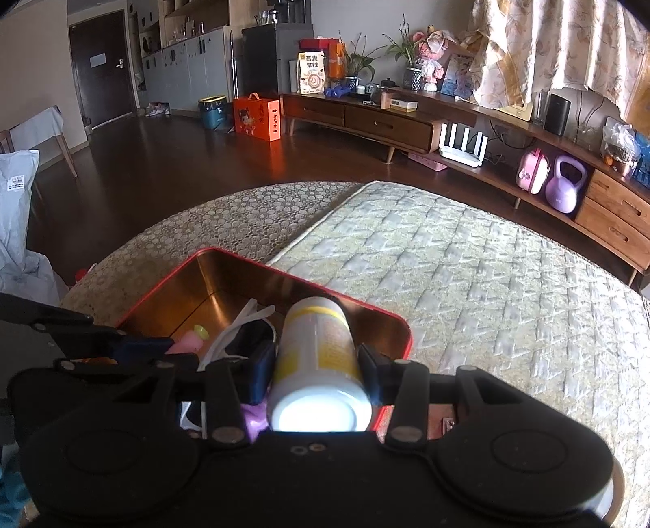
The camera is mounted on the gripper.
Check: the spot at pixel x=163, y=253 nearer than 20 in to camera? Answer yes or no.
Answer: Yes.
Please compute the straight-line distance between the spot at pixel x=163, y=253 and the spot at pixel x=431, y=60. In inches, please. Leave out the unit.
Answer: 69.4
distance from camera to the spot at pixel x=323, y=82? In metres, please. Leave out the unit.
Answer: 1.818
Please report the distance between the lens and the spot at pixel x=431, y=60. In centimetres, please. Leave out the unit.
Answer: 131.5
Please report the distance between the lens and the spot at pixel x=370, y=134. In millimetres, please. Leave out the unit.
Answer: 1629
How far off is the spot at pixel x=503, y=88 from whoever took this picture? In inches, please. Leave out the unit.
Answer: 44.1
